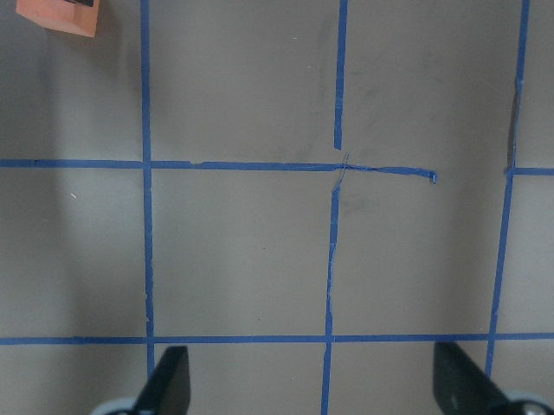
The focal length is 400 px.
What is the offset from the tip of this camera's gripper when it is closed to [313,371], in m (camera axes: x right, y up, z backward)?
(0.038, -0.171, -0.406)

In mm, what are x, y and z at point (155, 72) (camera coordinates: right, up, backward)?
(-151, 169, -495)

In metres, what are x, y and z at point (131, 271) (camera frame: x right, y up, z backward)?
(-0.194, -0.082, -0.530)

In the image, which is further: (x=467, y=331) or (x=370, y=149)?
(x=467, y=331)

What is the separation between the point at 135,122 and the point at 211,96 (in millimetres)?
100

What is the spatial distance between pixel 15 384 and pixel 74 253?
205 mm

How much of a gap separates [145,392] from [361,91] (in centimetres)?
47.0

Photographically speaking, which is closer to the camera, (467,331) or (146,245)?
(146,245)

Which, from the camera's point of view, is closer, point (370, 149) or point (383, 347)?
point (370, 149)

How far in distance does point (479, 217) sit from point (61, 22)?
1.849ft

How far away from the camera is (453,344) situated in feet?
0.465

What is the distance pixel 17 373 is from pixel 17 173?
0.273m

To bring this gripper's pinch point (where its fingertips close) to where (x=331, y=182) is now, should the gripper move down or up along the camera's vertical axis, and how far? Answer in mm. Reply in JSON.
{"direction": "up", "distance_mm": 92}

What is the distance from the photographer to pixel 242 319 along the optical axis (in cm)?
54.9

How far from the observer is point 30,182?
505 millimetres

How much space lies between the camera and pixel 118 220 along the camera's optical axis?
51.9 cm

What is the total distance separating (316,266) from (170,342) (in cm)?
22.4

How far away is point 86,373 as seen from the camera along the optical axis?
1.794 ft

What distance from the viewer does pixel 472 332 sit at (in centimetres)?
57.2

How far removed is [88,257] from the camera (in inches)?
20.62

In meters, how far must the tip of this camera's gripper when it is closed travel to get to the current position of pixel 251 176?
0.377

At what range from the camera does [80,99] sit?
494mm

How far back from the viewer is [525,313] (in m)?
0.572

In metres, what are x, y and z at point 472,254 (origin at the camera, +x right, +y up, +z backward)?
(0.268, -0.063, -0.554)

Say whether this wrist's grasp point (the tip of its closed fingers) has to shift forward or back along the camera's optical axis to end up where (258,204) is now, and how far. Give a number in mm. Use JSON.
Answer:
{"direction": "forward", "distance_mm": 366}
